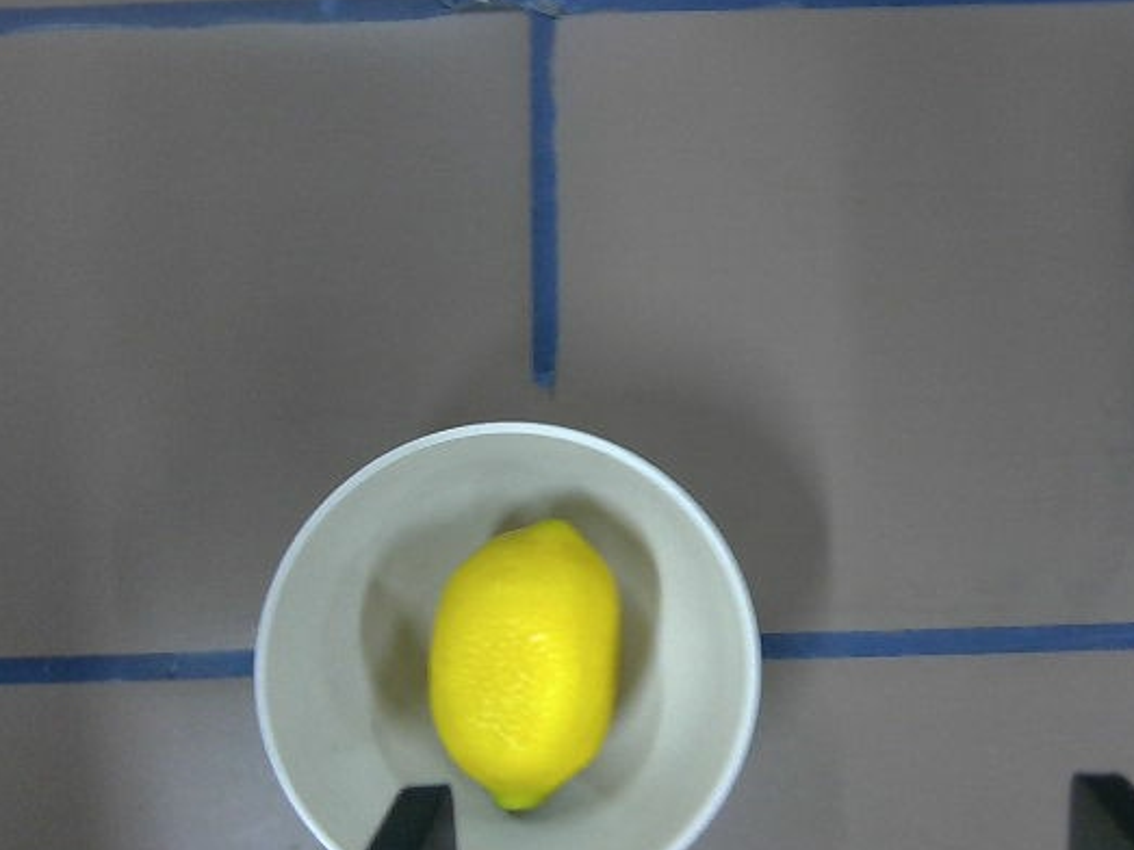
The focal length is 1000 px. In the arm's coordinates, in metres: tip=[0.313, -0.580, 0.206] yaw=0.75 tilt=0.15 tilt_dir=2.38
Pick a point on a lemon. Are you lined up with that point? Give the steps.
Lemon: pixel (525, 642)
Where the gripper would land: (727, 652)
Offset right in the picture ~ -0.062 m
Offset up in the picture ~ 0.003 m
Picture right, in the arm's axes = (cos(yaw), sin(yaw)) = (cos(0.75), sin(0.75)) = (0.732, 0.682)
Picture up, in the arm's axes = (-sin(yaw), cos(yaw)) = (-0.682, 0.732)
Move = offset right * picture right + offset up * picture up = -0.062 * (0.732, 0.682) + 0.003 * (-0.682, 0.732) = (-0.047, -0.040) m
New position = tip + move = (0.313, -0.580) + (-0.047, -0.040) = (0.266, -0.620) m
Length of the move = sqrt((-0.047)**2 + (-0.040)**2) = 0.062 m
Lined up (within 0.02 m)? 0.062 >= 0.02, so no
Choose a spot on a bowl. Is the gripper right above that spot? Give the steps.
Bowl: pixel (345, 725)
Where the gripper would land: (727, 652)
Offset right in the picture ~ -0.124 m
Offset up in the picture ~ -0.025 m
Picture right, in the arm's axes = (cos(yaw), sin(yaw)) = (cos(0.75), sin(0.75)) = (0.732, 0.682)
Picture up, in the arm's axes = (-sin(yaw), cos(yaw)) = (-0.682, 0.732)
Move = offset right * picture right + offset up * picture up = -0.124 * (0.732, 0.682) + (-0.025) * (-0.682, 0.732) = (-0.074, -0.103) m
New position = tip + move = (0.313, -0.580) + (-0.074, -0.103) = (0.239, -0.683) m
Length of the move = sqrt((-0.074)**2 + (-0.103)**2) = 0.127 m
Lined up (within 0.02 m)? 0.127 >= 0.02, so no
